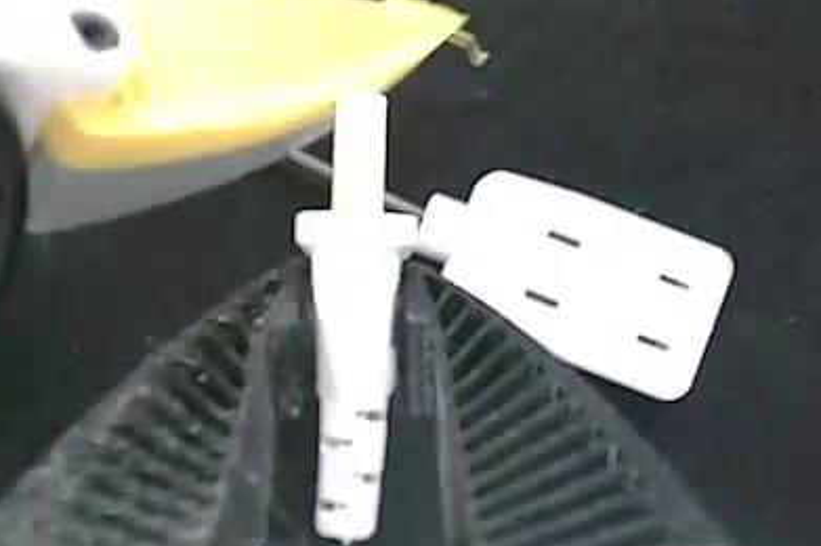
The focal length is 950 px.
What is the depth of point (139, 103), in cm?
9.6
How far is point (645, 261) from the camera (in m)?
0.173
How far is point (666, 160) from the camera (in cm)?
19.5
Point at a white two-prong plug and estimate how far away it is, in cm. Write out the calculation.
Pixel: (358, 242)
Opposite edges: (356, 95), (356, 540)
Apparent size = 540 − 95 = 445 px
True size ≈ 5.6 cm
Distance from the camera = focal length × true size ÷ apparent size = 950 × 5.6 ÷ 445 = 12.0 cm
